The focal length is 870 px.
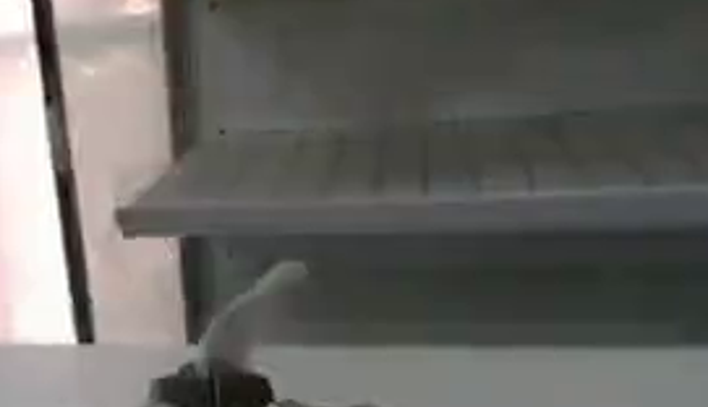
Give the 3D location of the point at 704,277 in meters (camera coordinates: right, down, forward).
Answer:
(0.480, 0.105, 1.326)

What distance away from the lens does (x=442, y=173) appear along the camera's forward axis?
106.6 cm

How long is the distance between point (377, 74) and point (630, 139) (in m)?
0.363

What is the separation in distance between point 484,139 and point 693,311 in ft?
1.344

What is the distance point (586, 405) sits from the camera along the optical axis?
1.281 feet

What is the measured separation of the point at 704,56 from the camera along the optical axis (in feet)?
4.212

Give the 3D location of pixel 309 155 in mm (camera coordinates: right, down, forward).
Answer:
(-65, -66, 1202)

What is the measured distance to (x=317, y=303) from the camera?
54.97 inches

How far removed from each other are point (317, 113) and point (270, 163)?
0.201 metres

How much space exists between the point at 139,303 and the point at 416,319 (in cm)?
44.7

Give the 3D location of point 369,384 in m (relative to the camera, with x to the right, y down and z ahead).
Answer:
(0.006, 0.084, 0.412)

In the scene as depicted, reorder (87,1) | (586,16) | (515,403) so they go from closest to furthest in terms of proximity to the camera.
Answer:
(515,403) → (586,16) → (87,1)

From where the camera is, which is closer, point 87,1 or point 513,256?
point 513,256

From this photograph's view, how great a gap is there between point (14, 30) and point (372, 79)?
74.5 cm

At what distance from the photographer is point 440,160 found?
1121mm

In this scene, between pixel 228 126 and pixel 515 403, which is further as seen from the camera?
pixel 228 126

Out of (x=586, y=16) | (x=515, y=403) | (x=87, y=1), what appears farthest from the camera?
(x=87, y=1)

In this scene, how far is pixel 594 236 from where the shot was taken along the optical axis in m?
1.318

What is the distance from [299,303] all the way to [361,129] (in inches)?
11.81

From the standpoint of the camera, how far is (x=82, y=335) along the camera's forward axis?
36.64 inches

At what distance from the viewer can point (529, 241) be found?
1331 millimetres

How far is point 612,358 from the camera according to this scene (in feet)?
1.431
